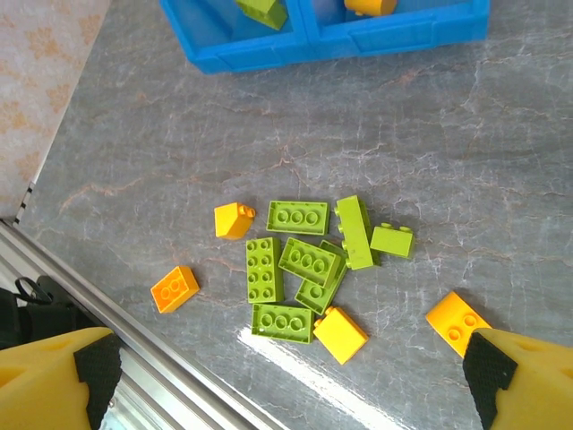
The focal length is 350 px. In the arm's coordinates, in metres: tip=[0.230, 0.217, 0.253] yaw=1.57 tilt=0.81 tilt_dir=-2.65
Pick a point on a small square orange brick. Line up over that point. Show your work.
Small square orange brick: at (175, 288)
Spot straight below the gripper: (414, 310)
Gap right in the picture ≈ -0.253 m
Gap up in the picture ≈ 0.021 m
Picture right, in the arm's axes = (cos(yaw), sin(yaw)) = (cos(1.57), sin(1.57)) = (0.001, 1.000)
Picture up, in the arm's axes = (-sin(yaw), cos(yaw)) = (-1.000, 0.001)
Move = gap right × picture right + gap up × picture up = -0.253 × (0.001, 1.000) + 0.021 × (-1.000, 0.001) = (-0.021, -0.253) m
Target = tip + move = (0.230, 0.217) + (-0.021, -0.253) = (0.209, -0.036) m
Distance to move = √((-0.021)² + (-0.253)²) = 0.254 m
Lined up already (within 0.02 m)? 0.254 ≥ 0.02, so no
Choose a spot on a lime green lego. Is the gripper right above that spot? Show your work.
Lime green lego: at (397, 242)
Spot straight below the gripper: (414, 310)
Gap right in the picture ≈ -0.005 m
Gap up in the picture ≈ 0.056 m
Picture right, in the arm's axes = (cos(yaw), sin(yaw)) = (cos(1.57), sin(1.57)) = (0.001, 1.000)
Picture up, in the arm's axes = (-sin(yaw), cos(yaw)) = (-1.000, 0.001)
Move = gap right × picture right + gap up × picture up = -0.005 × (0.001, 1.000) + 0.056 × (-1.000, 0.001) = (-0.056, -0.005) m
Target = tip + move = (0.230, 0.217) + (-0.056, -0.005) = (0.174, 0.212) m
Distance to move = √((-0.056)² + (-0.005)²) = 0.056 m
Lined up (within 0.02 m)? 0.056 ≥ 0.02, so no
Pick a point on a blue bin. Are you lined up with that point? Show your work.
Blue bin: at (211, 40)
Spot straight below the gripper: (414, 310)
Gap right in the picture ≈ -0.200 m
Gap up in the picture ≈ 0.310 m
Picture right, in the arm's axes = (cos(yaw), sin(yaw)) = (cos(1.57), sin(1.57)) = (0.001, 1.000)
Picture up, in the arm's axes = (-sin(yaw), cos(yaw)) = (-1.000, 0.001)
Move = gap right × picture right + gap up × picture up = -0.200 × (0.001, 1.000) + 0.310 × (-1.000, 0.001) = (-0.310, -0.200) m
Target = tip + move = (0.230, 0.217) + (-0.310, -0.200) = (-0.080, 0.017) m
Distance to move = √((-0.310)² + (-0.200)²) = 0.369 m
Lined up (within 0.02 m)? 0.369 ≥ 0.02, so no
